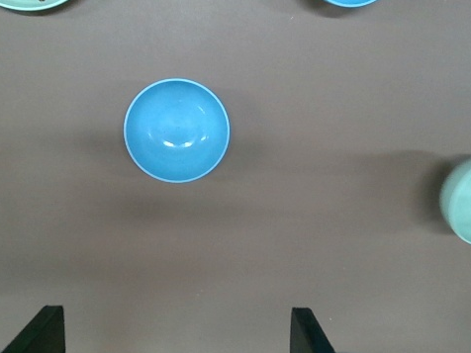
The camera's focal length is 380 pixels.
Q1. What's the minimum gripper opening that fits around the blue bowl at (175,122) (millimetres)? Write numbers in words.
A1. One hundred thirty-five millimetres.

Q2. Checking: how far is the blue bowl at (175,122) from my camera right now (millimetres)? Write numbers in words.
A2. Five hundred twenty millimetres.

